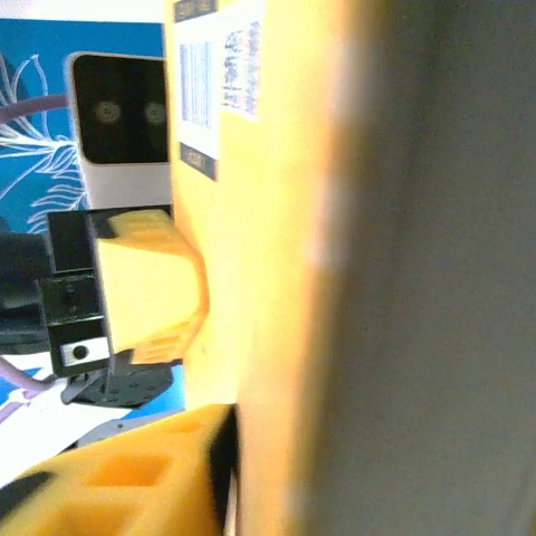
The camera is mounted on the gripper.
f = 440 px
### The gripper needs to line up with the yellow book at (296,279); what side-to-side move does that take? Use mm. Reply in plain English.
In the left-right direction, the yellow book at (296,279) is displaced from the claw by 3 millimetres to the left.

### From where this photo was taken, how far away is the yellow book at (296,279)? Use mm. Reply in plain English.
The camera depth at the yellow book at (296,279) is 52 millimetres.

